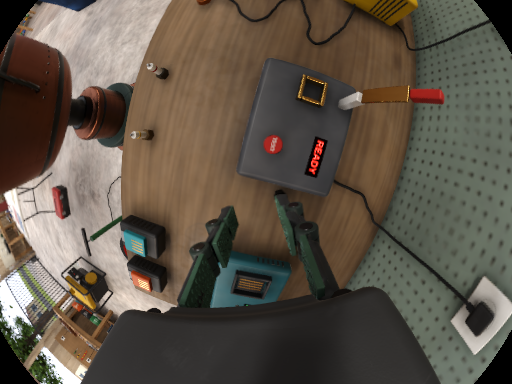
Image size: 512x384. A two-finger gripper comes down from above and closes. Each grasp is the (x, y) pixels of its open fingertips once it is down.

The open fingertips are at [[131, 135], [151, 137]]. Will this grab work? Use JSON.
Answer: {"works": true}

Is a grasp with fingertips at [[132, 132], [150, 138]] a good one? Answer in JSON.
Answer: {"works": true}

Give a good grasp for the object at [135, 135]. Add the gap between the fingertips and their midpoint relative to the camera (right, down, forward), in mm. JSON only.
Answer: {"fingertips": [[133, 146], [150, 123]], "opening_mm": 59, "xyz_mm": [-216, -107, 271]}

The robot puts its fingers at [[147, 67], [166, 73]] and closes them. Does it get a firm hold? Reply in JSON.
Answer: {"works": true}

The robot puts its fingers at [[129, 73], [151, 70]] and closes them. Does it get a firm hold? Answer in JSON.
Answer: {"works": false, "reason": "misses"}

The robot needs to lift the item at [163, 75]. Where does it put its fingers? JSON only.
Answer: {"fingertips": [[145, 80], [168, 59]]}

